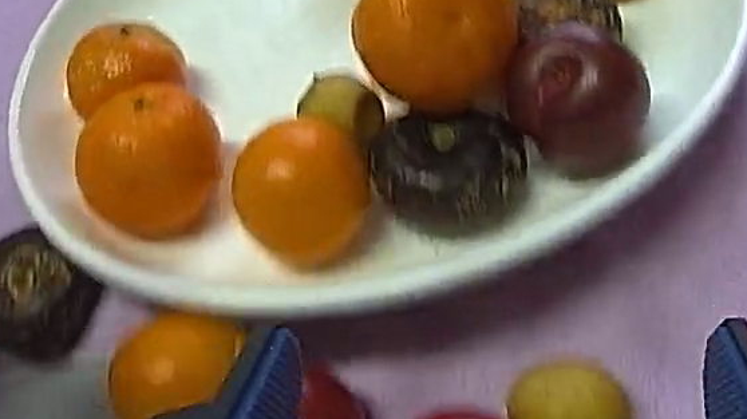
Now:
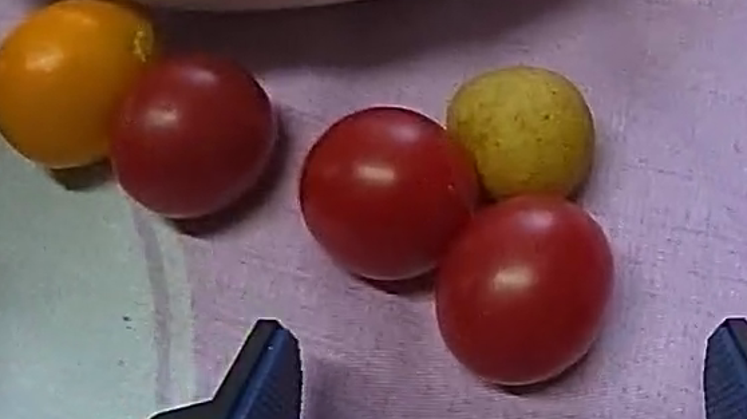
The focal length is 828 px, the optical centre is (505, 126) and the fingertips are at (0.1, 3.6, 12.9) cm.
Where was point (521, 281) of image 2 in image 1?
out of view
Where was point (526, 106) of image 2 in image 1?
[572, 403]
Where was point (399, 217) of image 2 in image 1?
out of view
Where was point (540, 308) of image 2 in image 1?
out of view
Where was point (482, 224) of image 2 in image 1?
out of view
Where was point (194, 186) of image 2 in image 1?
out of view
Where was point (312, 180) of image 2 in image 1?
out of view
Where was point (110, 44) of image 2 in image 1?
[214, 358]
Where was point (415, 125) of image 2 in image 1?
out of view
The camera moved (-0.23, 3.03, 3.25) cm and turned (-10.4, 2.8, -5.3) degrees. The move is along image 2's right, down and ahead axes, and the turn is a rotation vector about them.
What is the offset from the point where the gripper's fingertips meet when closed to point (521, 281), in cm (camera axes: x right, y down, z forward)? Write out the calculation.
Same point in image 1: out of view, so can't triangulate
Depth ≈ 12.0 cm
Right of the camera = (x - centre x) × depth / focal length = (521 - 505) × 12.0 / 828 = 0.2 cm
Down from the camera = (y - centre y) × depth / focal length = (281 - 126) × 12.0 / 828 = 2.2 cm
From the fingertips = (right, down, depth) - fingertips = (0.2, 2.2, 12.0) - (0.1, 3.6, 12.9) = (0.1, -1.4, -0.9) cm
Between the fingers? maybe
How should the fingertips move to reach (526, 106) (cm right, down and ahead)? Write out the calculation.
Same point in image 1: (572, 403)
Lens distortion: too large to triangulate
Depth ≈ 14.2 cm
Right of the camera = (x - centre x) × depth / focal length = (526 - 505) × 14.2 / 828 = 0.4 cm
Down from the camera = (y - centre y) × depth / focal length = (106 - 126) × 14.2 / 828 = -0.3 cm
From the fingertips = (right, down, depth) - fingertips = (0.4, -0.3, 14.2) - (0.1, 3.6, 12.9) = (0.3, -3.9, 1.3) cm
Between the fingers? no
